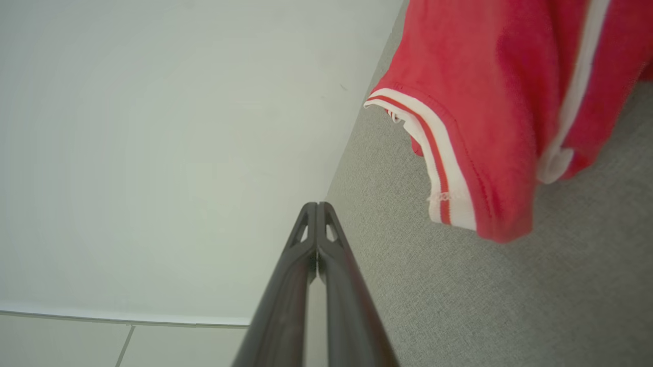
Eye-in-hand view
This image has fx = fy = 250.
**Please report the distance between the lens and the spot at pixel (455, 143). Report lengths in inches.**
4.2 inches.

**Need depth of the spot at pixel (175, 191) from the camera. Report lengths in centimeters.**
It's about 64.2 centimeters away.

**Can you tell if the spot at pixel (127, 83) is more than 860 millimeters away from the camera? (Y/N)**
N

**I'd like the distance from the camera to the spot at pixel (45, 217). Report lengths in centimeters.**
Approximately 63.6 centimeters.

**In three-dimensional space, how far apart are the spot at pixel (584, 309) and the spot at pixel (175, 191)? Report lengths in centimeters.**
My estimate is 73.6 centimeters.

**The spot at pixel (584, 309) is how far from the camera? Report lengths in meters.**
0.100 meters, roughly.

